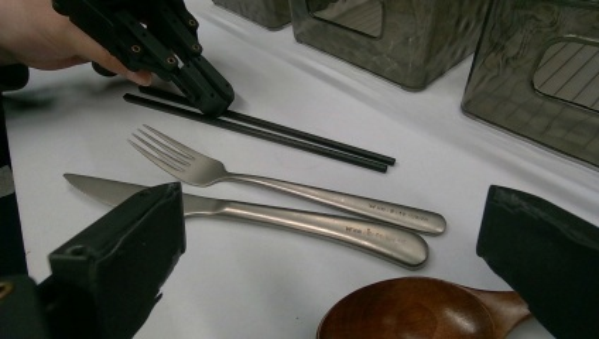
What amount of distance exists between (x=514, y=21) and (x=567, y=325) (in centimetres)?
14.5

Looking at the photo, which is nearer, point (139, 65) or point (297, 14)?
point (139, 65)

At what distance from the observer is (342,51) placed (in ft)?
0.846

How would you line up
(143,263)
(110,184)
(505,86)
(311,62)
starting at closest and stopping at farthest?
(143,263) → (505,86) → (110,184) → (311,62)

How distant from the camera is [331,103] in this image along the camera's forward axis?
22.9 centimetres

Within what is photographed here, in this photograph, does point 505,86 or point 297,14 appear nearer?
point 505,86

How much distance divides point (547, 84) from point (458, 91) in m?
0.056

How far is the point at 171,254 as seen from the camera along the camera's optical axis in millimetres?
75

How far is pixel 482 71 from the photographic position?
176mm

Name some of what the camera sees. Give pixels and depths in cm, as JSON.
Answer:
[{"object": "brown wooden spoon", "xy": [416, 310], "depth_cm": 12.3}]

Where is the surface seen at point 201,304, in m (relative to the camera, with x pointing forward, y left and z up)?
(0.144, 0.046, -0.063)

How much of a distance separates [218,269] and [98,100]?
0.230 meters

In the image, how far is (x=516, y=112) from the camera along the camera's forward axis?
0.568ft

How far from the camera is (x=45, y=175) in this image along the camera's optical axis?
225 mm

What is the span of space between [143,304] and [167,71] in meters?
0.190

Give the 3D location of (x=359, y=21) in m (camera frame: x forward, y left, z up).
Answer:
(0.306, -0.061, 0.149)

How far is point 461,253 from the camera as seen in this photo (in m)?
0.140

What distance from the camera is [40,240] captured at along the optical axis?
185 mm
